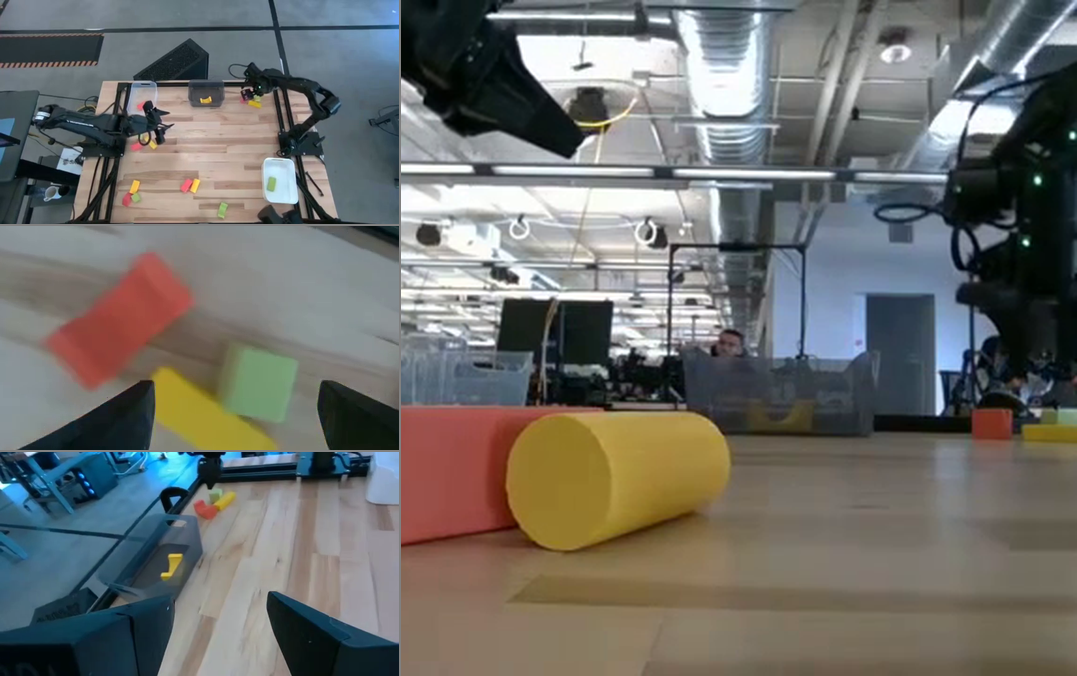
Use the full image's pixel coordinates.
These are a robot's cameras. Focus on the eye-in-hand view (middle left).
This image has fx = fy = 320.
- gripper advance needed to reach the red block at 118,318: 1.6 inches
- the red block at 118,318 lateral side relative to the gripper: left
